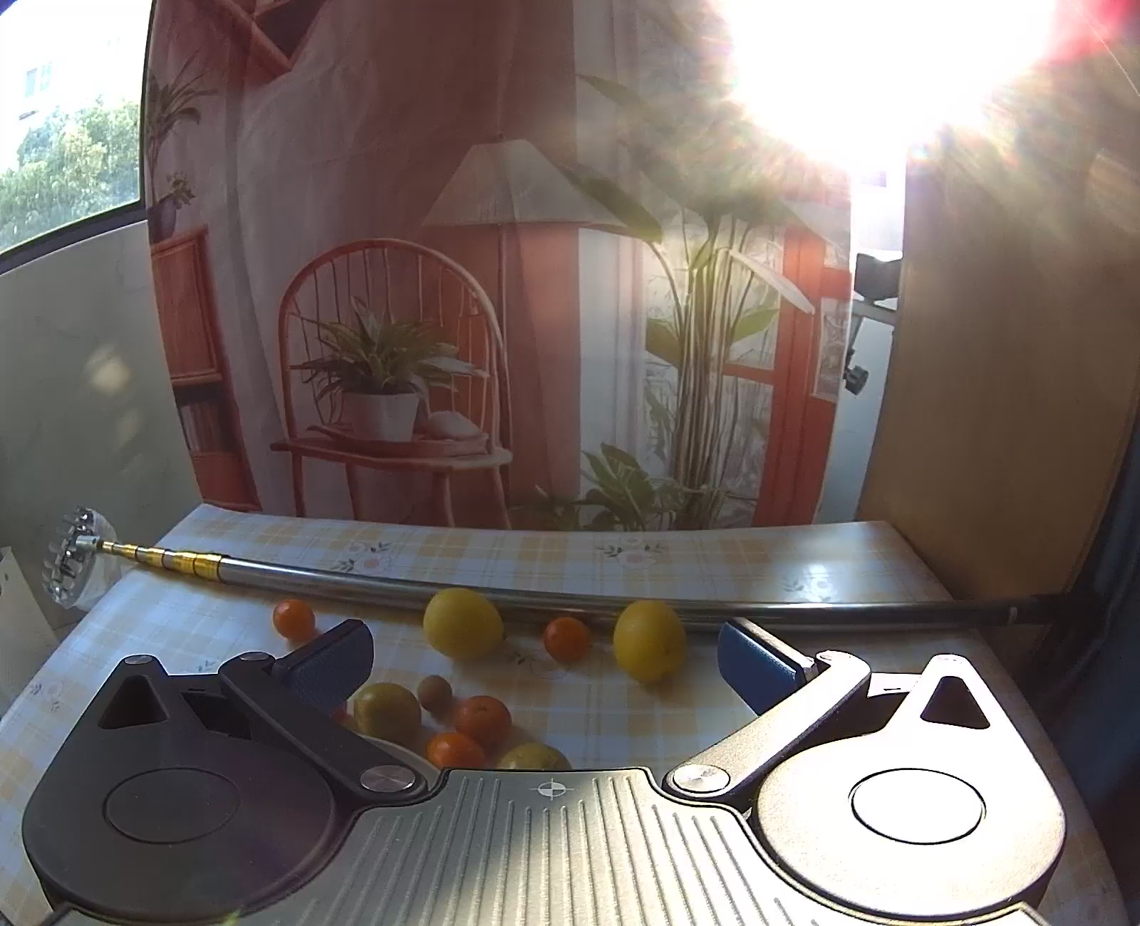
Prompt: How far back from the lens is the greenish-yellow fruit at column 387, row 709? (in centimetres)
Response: 31.3 cm

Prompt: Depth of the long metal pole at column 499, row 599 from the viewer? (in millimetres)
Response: 430 mm

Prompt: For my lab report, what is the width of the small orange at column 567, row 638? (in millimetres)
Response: 37 mm

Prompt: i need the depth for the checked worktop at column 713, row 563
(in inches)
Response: 20.0 in

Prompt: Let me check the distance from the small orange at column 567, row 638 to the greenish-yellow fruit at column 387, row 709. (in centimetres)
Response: 14.6 cm

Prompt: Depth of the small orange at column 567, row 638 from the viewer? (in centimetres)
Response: 39.3 cm

